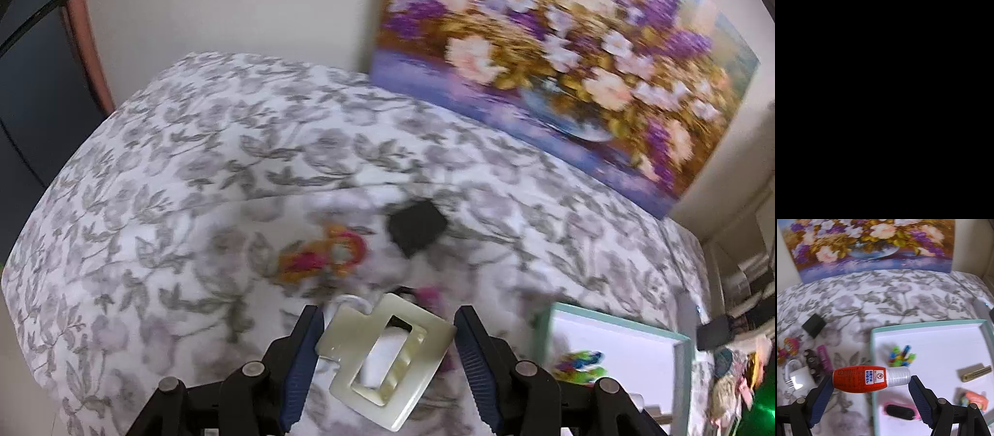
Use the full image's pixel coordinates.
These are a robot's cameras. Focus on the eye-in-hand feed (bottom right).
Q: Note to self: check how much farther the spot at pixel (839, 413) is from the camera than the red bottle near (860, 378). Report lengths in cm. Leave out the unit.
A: 6.9
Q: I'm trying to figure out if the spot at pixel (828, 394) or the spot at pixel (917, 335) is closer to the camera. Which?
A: spot at pixel (828, 394)
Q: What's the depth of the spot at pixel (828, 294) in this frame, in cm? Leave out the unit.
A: 34.1
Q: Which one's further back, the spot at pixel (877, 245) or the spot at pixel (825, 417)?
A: spot at pixel (877, 245)
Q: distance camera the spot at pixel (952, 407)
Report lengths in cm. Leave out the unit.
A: 5.9
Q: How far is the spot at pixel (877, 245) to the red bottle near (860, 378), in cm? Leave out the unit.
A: 38.8
